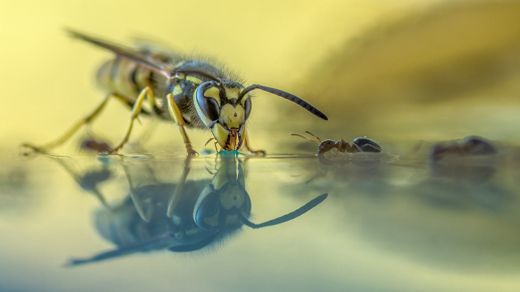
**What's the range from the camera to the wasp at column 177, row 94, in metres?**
Maybe 0.026 metres.

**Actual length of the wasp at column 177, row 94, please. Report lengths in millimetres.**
It's 15 millimetres long.

